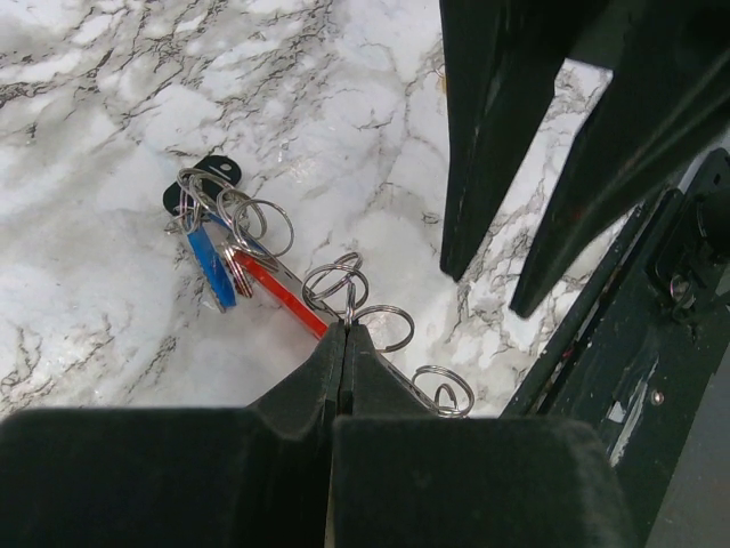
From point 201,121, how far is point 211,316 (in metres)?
0.11

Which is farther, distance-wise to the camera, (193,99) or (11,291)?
(193,99)

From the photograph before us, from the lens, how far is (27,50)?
0.21 m

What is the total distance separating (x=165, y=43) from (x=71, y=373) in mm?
176

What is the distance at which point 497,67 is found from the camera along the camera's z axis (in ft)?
0.33

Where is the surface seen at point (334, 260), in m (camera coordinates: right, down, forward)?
(-0.019, -0.011, 0.258)

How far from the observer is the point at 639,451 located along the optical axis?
12.99 inches

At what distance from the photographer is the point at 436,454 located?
3.2cm

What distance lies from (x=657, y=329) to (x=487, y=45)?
358 millimetres

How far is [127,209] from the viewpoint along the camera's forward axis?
21.7 cm

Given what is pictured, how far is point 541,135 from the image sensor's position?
35.2 centimetres

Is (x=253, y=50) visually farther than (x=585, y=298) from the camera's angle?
No

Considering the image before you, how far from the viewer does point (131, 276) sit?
0.21 m

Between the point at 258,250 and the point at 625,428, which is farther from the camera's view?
the point at 625,428

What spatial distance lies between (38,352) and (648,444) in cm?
39.5

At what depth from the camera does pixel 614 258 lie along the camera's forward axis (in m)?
0.36

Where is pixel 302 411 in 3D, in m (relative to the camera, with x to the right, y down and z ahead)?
(-0.011, 0.023, 0.078)

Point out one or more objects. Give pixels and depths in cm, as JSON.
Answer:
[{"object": "dark tag", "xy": [209, 187], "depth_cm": 22.7}, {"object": "blue key", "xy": [211, 265], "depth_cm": 21.1}]
